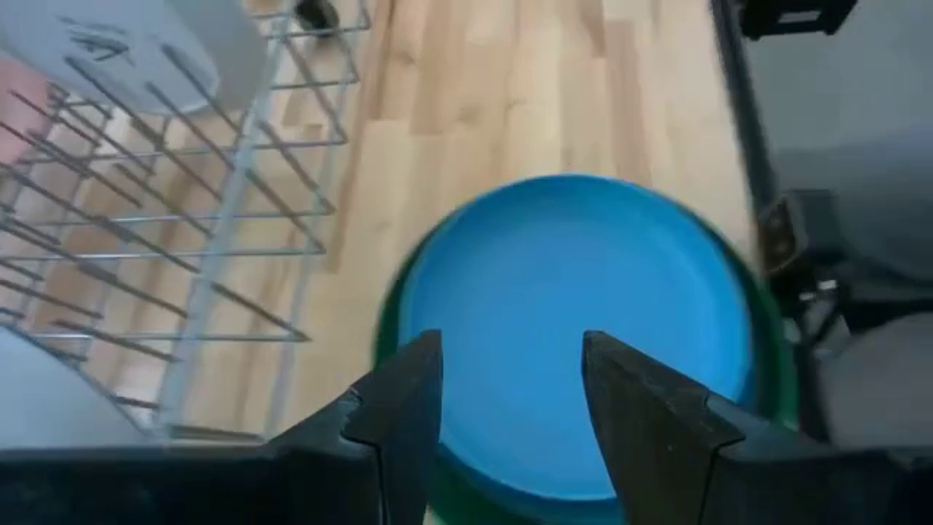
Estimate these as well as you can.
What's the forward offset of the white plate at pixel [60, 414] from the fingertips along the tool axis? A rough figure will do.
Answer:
roughly 63mm
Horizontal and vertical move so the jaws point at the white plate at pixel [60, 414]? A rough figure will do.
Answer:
left: 180mm, then down: 68mm
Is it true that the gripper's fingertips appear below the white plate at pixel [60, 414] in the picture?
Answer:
no
